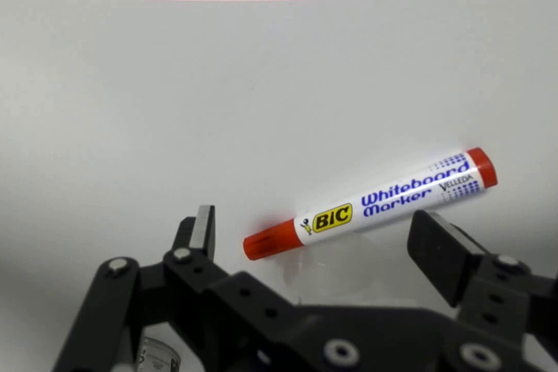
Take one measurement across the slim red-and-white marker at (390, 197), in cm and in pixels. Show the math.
Physical size ≈ 13.7 cm
Edge pixels: (243, 244), (492, 165)
Apparent size = √((492 − 243)² + (244 − 165)²) = 261 px
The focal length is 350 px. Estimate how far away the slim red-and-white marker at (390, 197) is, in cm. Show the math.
Depth = focal length × physical size / apparent size = 350 × 13.7 / 261 = 18.4 cm
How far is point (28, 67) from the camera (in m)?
0.18
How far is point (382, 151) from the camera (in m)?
0.18
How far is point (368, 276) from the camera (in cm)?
24.5
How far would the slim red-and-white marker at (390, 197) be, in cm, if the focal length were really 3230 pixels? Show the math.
Depth = focal length × physical size / apparent size = 3230 × 13.7 / 261 = 169.5 cm
